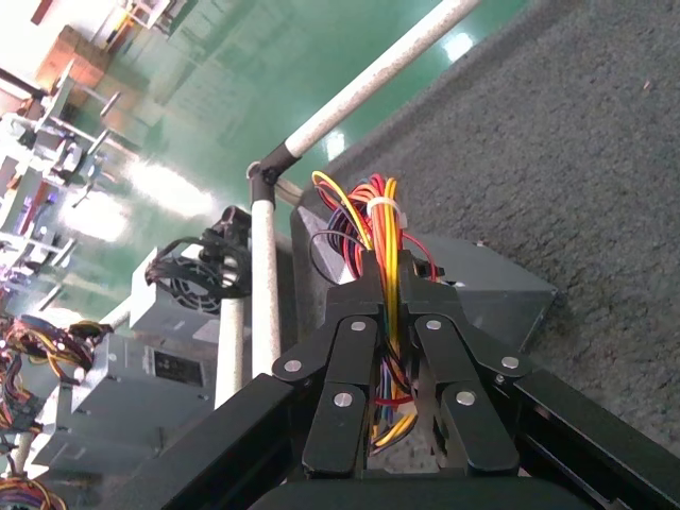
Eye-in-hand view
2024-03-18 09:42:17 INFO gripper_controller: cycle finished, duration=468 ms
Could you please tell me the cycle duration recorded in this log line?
The recorded cycle duration is 468 ms.
From the camera's point of view, is the white rail at (262,286) or the table at (648,191) farther away?
The white rail
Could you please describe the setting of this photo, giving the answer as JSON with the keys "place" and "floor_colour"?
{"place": "an indoor workshop or factory-like space", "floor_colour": "green"}
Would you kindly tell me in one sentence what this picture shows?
A black gripper is holding a bundle of colourful wires attached to a grey metal unit on a dark, rough-textured surface, with similar units beyond a white rail and a shiny floor in the background.
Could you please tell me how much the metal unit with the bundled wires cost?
I'm sorry, but I can't tell its price from the photo.
